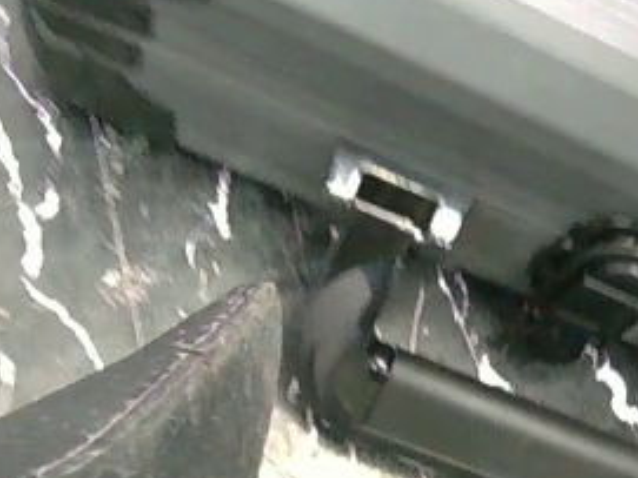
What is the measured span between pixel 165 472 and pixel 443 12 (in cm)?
11.8

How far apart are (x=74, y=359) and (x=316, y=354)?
61 mm

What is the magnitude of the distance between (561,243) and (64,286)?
0.423ft

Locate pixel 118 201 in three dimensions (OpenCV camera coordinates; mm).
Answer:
(-54, -11, 265)

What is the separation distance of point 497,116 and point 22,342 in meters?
0.13

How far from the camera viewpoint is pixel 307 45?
20.3 cm

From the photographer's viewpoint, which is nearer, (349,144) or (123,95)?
(349,144)

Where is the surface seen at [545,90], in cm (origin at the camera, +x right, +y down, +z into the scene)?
(4.9, -3.2, 19.4)

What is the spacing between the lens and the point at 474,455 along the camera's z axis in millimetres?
239

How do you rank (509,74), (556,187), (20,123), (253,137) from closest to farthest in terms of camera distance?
(509,74), (556,187), (253,137), (20,123)

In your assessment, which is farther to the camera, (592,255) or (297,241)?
(297,241)

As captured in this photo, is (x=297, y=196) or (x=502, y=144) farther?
(x=297, y=196)

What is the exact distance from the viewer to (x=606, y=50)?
19.6 centimetres

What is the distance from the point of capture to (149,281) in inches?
10.15

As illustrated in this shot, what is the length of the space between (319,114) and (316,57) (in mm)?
22

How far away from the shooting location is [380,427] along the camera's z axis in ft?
0.78

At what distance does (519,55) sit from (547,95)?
0.01m

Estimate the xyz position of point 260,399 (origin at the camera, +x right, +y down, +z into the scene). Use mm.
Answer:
(-9, 26, 156)

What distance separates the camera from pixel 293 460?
24.7cm

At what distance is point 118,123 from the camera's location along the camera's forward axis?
10.47 inches

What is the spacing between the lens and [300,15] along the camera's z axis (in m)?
0.20

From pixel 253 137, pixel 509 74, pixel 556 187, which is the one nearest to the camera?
pixel 509 74

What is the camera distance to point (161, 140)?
264 mm
